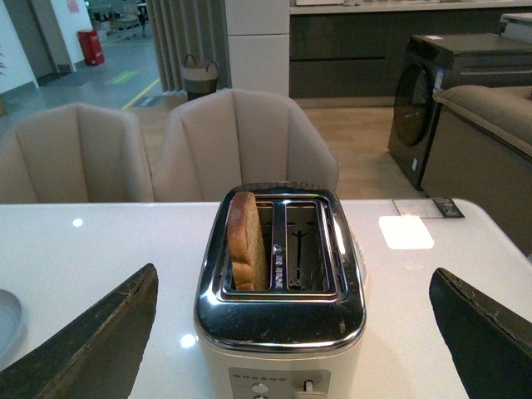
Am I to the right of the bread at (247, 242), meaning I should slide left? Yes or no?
yes

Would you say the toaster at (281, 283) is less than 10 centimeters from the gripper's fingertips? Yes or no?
no

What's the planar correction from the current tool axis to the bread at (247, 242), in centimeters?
left by 2.6 centimeters, down by 11.9 centimeters

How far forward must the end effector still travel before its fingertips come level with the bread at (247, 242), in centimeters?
17.7 centimeters

